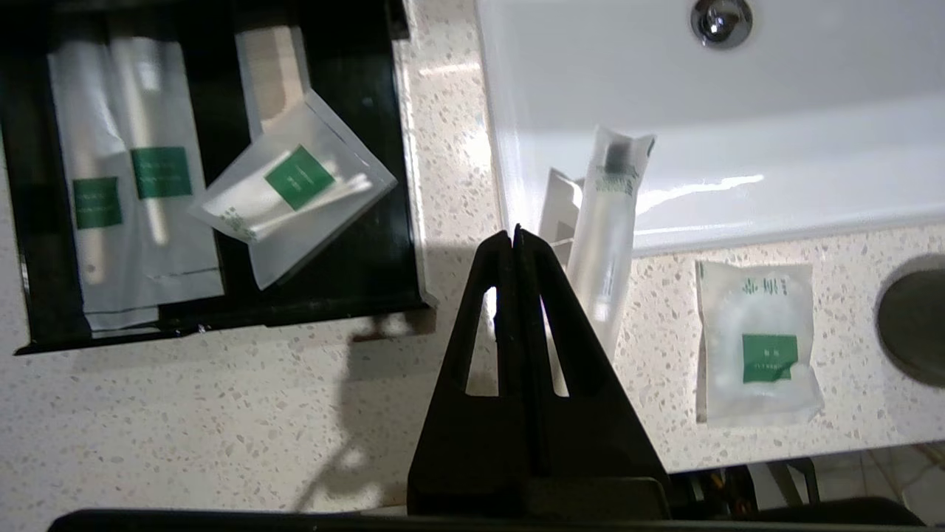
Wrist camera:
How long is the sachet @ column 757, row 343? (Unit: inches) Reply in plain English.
Maybe 3.5 inches.
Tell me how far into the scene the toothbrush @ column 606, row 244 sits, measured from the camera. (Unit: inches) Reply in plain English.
Roughly 10.8 inches.
